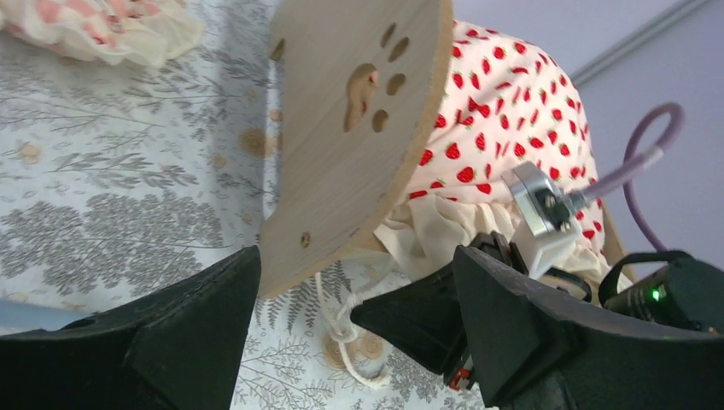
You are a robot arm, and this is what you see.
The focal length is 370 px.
Comparing how far the spot at pixel (377,76) and the spot at pixel (429,239) are from the camera, the nearer is the spot at pixel (377,76).
Relative to the camera, the spot at pixel (47,279) sits at a depth of 10 inches.
Seen from the camera, the spot at pixel (374,225) lies at a depth of 9 inches.
